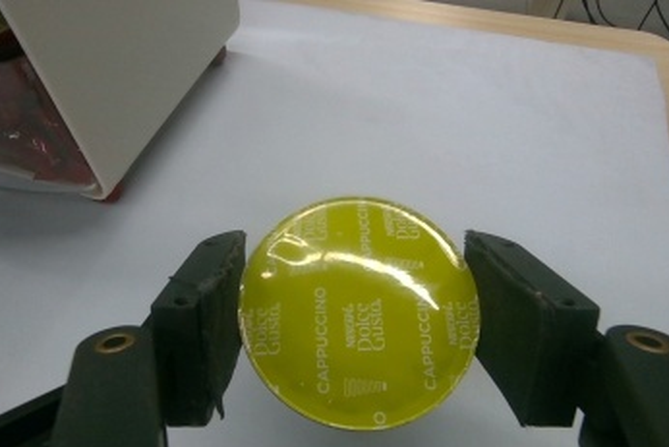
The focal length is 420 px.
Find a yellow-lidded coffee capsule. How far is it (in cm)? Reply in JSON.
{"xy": [360, 304], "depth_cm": 8.7}
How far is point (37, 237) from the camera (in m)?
0.189
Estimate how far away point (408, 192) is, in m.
0.207
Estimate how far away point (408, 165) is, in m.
0.219
